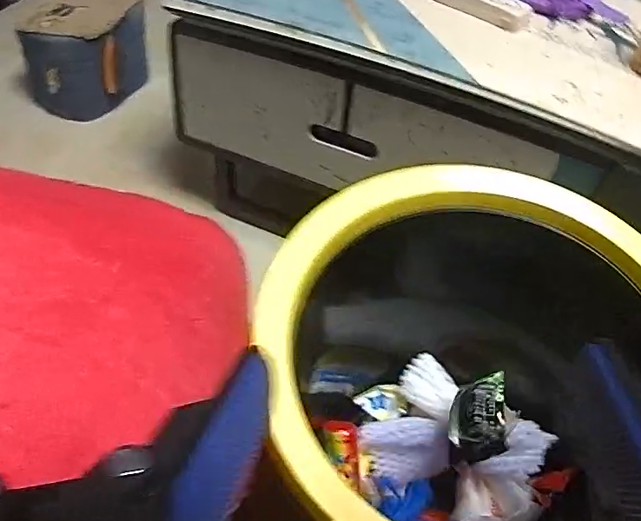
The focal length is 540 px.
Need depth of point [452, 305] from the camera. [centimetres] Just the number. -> 40.3
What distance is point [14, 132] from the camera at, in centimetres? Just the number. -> 113.2
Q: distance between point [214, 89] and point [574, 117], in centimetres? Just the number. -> 51.8
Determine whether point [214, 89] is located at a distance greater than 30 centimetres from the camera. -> yes
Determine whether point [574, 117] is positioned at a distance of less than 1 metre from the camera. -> yes
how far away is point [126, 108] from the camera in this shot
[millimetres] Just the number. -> 1204
